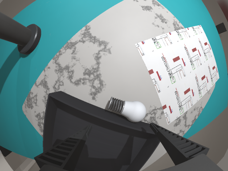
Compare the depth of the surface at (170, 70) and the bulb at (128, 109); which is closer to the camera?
The bulb at (128, 109).
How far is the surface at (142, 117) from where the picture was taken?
About 6.3 inches.
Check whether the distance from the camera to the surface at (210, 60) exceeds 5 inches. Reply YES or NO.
YES.
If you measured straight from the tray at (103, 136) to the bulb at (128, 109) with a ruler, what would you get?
About 3.7 inches.
